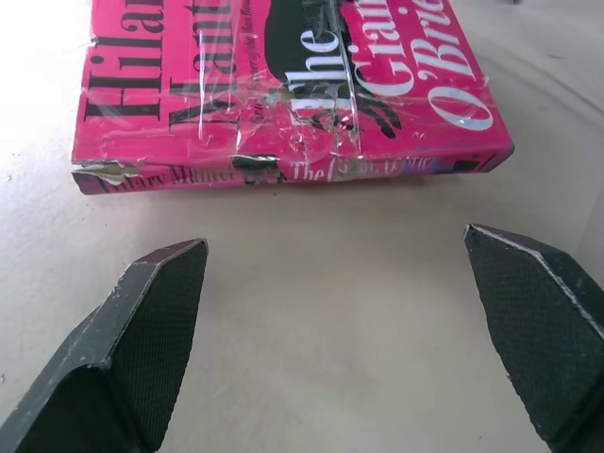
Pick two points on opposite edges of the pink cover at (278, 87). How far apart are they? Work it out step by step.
Actual size: about 18.6 cm
Opposite edges: (80, 97), (483, 77)
Size in pixels = sqrt((483 - 80)^2 + (97 - 77)^2) = 403 px
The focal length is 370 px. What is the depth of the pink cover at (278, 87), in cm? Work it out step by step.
Depth = focal length * actual size / size in pixels = 370 * 18.6 / 403 = 17.1 cm
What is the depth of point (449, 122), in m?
0.169
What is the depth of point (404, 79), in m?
0.175
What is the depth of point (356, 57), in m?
0.177
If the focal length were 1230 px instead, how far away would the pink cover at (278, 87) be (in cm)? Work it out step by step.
Depth = focal length * actual size / size in pixels = 1230 * 18.6 / 403 = 56.8 cm
